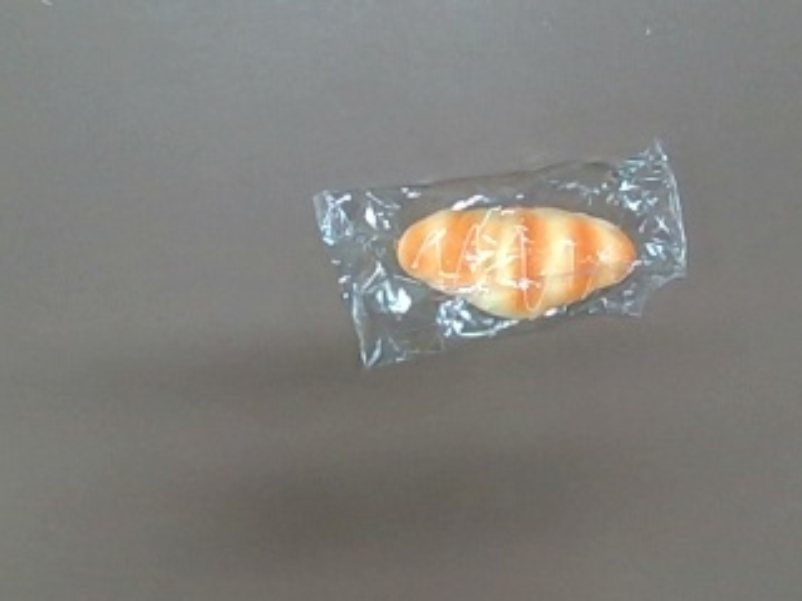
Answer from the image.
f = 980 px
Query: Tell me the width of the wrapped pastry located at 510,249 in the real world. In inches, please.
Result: 3.5 inches
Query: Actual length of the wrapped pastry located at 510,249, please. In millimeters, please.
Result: 199 millimeters
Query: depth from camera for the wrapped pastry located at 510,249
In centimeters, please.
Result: 55.1 centimeters
